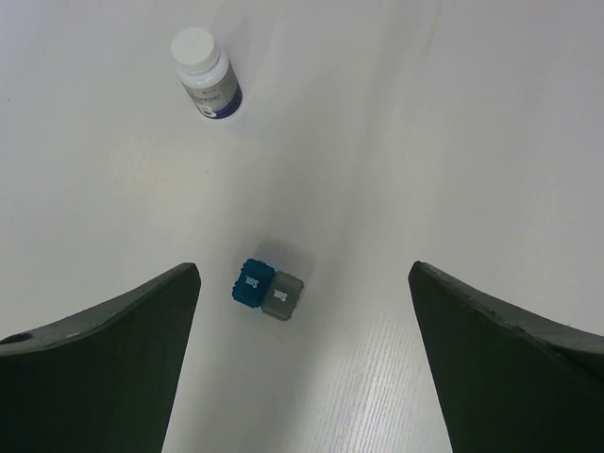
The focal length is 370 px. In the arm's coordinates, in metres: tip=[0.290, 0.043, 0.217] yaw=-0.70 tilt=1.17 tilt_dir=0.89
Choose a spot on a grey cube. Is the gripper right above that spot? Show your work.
Grey cube: pixel (284, 292)
Going straight down, the gripper lands at: (318, 307)
Gap right in the image ≈ -0.029 m
Gap up in the image ≈ 0.011 m
Image right, in the arm's axes = (cos(yaw), sin(yaw)) = (cos(-0.70), sin(-0.70)) = (0.765, -0.644)
Image up, in the arm's axes = (-sin(yaw), cos(yaw)) = (0.644, 0.765)
Move = gap right * image right + gap up * image up = -0.029 * (0.765, -0.644) + 0.011 * (0.644, 0.765) = (-0.015, 0.027) m
Target = tip + move = (0.290, 0.043) + (-0.015, 0.027) = (0.275, 0.070) m
Distance to move = sqrt((-0.015)^2 + 0.027^2) = 0.031 m
Lined up (within 0.02 m)? 0.031 >= 0.02, so no
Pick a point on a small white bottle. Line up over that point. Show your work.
Small white bottle: pixel (206, 75)
Going straight down, the gripper lands at: (318, 307)
Gap right in the image ≈ -0.094 m
Gap up in the image ≈ 0.195 m
Image right, in the arm's axes = (cos(yaw), sin(yaw)) = (cos(-0.70), sin(-0.70)) = (0.765, -0.644)
Image up, in the arm's axes = (-sin(yaw), cos(yaw)) = (0.644, 0.765)
Move = gap right * image right + gap up * image up = -0.094 * (0.765, -0.644) + 0.195 * (0.644, 0.765) = (0.054, 0.210) m
Target = tip + move = (0.290, 0.043) + (0.054, 0.210) = (0.344, 0.253) m
Distance to move = sqrt(0.054^2 + 0.210^2) = 0.217 m
Lined up before the move (within 0.02 m)? 0.217 >= 0.02, so no
